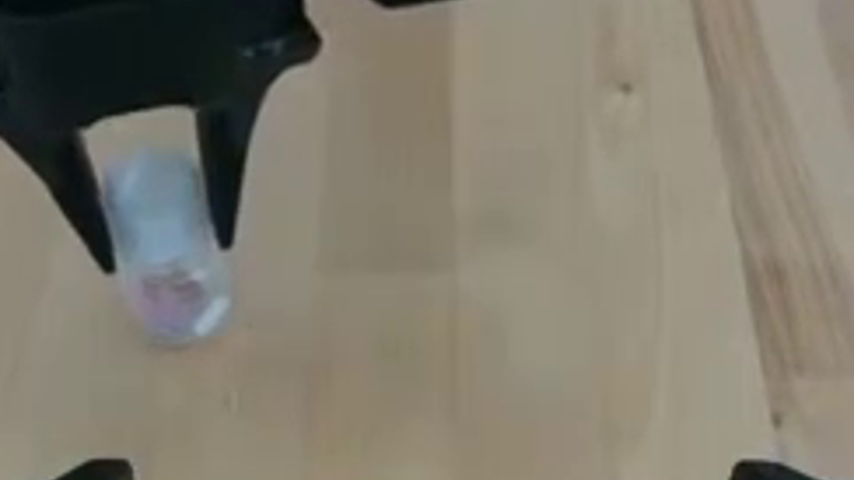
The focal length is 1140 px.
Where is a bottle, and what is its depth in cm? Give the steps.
Location: (176, 275)
Edges: (116, 262), (213, 232)
Span in the image = √((213 - 116)² + (262 - 232)²) = 102 px
True span ≈ 3.0 cm
Distance from the camera = focal length · true span / span in the image = 1140 · 3.0 / 102 = 33.5 cm
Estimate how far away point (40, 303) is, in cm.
38.8
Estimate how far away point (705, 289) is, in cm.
36.8
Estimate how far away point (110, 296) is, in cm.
38.7
